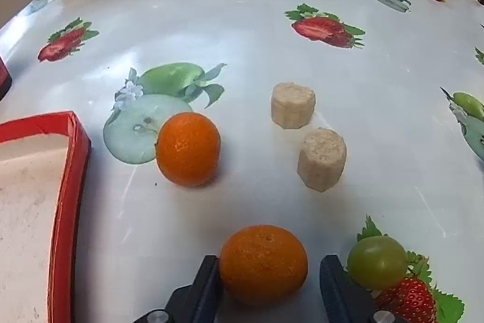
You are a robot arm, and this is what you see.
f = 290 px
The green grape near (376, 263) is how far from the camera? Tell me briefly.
Along the camera's viewing axis, the green grape near (376, 263) is 4.6 inches out.
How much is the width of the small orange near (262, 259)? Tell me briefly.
A gripper closing on the small orange near (262, 259) needs an opening of about 1.4 inches.
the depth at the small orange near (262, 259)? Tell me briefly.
From where the picture was taken, the small orange near (262, 259) is about 4.1 inches away.
